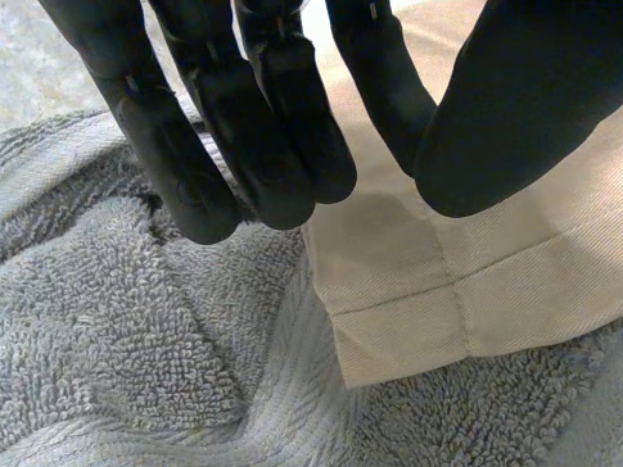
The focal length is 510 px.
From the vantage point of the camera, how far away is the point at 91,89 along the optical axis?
22.06 inches

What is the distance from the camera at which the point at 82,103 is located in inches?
21.95

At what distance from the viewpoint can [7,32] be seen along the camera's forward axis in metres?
0.517

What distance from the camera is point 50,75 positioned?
1.769 ft
